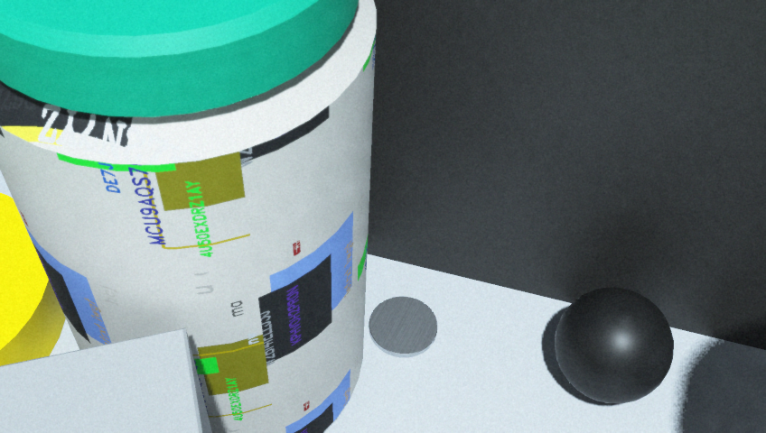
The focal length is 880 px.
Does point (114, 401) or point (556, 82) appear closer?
point (114, 401)

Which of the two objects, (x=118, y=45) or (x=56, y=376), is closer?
(x=118, y=45)

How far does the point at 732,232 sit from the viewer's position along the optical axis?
218 millimetres

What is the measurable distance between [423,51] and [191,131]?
0.09 m

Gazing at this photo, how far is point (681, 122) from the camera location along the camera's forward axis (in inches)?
7.75

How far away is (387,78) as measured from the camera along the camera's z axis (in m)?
0.21

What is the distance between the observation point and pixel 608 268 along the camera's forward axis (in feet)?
0.79

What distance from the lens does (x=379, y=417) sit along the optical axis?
0.760ft

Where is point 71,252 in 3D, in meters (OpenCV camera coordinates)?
(-0.054, 0.006, 0.152)

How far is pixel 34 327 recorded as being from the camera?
0.748 feet

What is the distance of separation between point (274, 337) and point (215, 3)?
2.97 inches

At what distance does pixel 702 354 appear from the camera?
0.25 metres

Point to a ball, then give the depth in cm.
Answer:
[613,345], 21.6 cm

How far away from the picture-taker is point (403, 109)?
217 millimetres

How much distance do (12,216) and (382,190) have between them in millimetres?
104

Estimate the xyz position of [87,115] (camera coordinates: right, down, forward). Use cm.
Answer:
(-4.3, -1.5, 12.9)

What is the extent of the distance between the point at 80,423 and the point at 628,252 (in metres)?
0.15

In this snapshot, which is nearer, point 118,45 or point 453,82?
point 118,45
